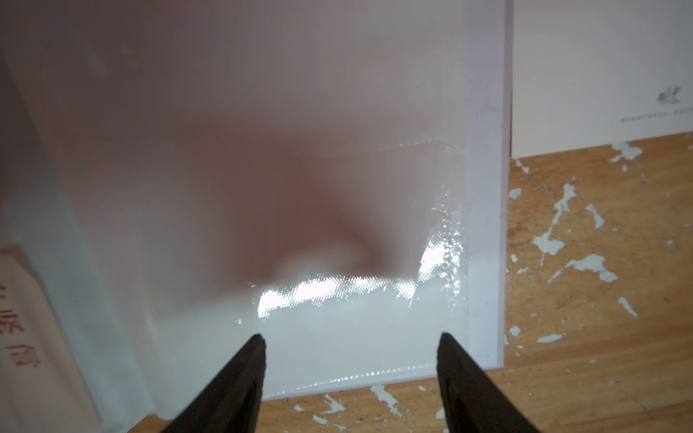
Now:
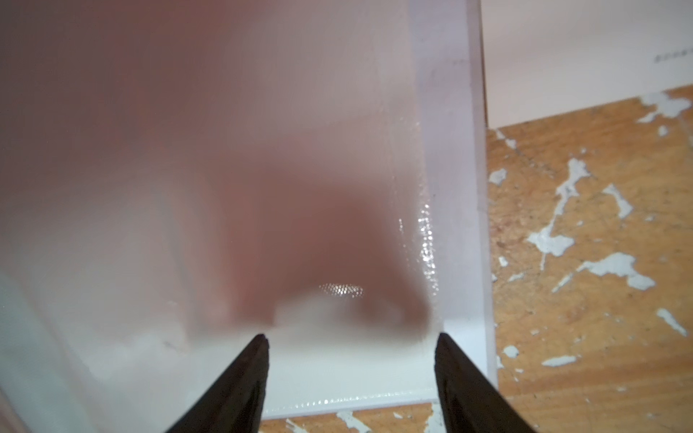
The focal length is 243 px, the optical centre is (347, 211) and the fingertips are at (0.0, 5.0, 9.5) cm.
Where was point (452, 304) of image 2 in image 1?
[475, 290]
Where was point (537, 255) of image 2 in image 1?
[539, 254]
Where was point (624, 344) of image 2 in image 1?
[596, 324]
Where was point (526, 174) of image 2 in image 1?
[535, 193]
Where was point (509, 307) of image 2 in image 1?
[516, 295]
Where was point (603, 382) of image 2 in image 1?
[580, 355]
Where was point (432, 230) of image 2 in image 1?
[466, 231]
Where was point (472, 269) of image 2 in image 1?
[492, 263]
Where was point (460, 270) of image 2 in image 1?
[483, 264]
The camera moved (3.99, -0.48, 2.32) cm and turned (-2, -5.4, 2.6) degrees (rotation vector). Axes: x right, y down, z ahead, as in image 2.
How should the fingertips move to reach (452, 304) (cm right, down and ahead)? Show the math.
Same point in image 1: (475, 290)
Lens distortion: small
Corrected for the turn = (475, 290) rotated by (2, 5.4, -2.6) degrees = (508, 278)
Parallax in x = 508 - 452 = 56 px
Pixels from centre = 508 - 347 = 161 px
Depth = (focal length × move right - pixels from centre × move ahead) / parallax = (243 × 3.99 - 161 × 2.32) / 56 = (969.57 - 373.52) / 56 = 596.05 / 56 = 10.6 cm
Right of the camera ≈ 4.6 cm
Down from the camera ≈ 3.8 cm
From the fingertips = (right, down, depth) - fingertips = (4.6, 3.8, 10.6) - (0.0, 5.0, 9.5) = (4.6, -1.2, 1.1) cm
Is that point where the fingertips would close? no
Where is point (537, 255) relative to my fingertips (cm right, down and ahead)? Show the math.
Same point in image 1: (539, 254)
Lens distortion: small
Corrected for the turn = (539, 254) rotated by (2, 5.4, -2.6) degrees = (580, 239)
Parallax in x = 580 - 537 = 43 px
Pixels from centre = 580 - 347 = 233 px
Depth = (focal length × move right - pixels from centre × move ahead) / parallax = (243 × 3.99 - 233 × 2.32) / 43 = (969.57 - 540.56) / 43 = 429.01 / 43 = 10.0 cm
Right of the camera = (x - centre x) × depth / focal length = (537 - 347) × 10.0 / 243 = 7.8 cm
Down from the camera = (y - centre y) × depth / focal length = (255 - 211) × 10.0 / 243 = 1.8 cm
From the fingertips = (right, down, depth) - fingertips = (7.8, 1.8, 10.0) - (0.0, 5.0, 9.5) = (7.8, -3.2, 0.5) cm
Is that point where the fingertips would close? no
